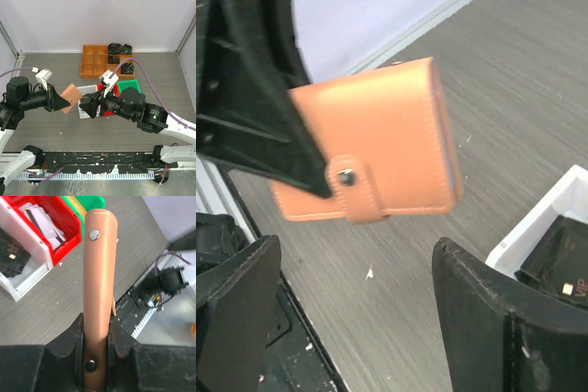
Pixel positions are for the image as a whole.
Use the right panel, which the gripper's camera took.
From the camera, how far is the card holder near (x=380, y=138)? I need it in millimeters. Roughly 191 millimeters.
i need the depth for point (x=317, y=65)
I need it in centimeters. 75.4 centimeters, roughly.
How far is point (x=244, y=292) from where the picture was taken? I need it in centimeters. That's 10.0 centimeters.
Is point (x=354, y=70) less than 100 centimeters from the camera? Yep.
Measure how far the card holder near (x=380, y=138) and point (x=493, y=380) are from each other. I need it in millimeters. The distance is about 130 millimeters.
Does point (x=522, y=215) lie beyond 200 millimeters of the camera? Yep.
